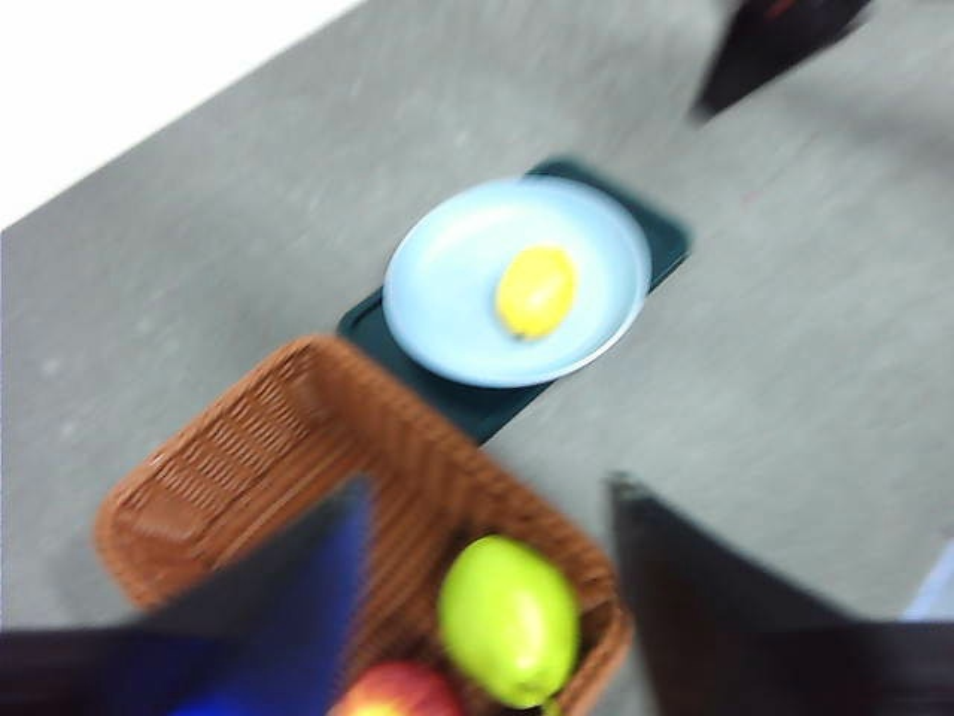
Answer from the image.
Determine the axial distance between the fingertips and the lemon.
0.362 m
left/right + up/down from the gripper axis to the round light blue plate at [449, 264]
left 0.032 m, then down 0.052 m
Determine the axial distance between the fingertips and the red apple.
0.139 m
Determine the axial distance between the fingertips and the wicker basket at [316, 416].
0.335 m
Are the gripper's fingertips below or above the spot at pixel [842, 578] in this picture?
above
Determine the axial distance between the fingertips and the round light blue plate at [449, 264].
0.442 m
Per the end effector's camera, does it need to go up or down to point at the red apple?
down
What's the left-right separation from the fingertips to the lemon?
right 0.037 m
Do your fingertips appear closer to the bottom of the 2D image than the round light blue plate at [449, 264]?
yes
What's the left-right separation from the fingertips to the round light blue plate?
left 0.032 m
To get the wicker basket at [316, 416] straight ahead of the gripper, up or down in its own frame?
down
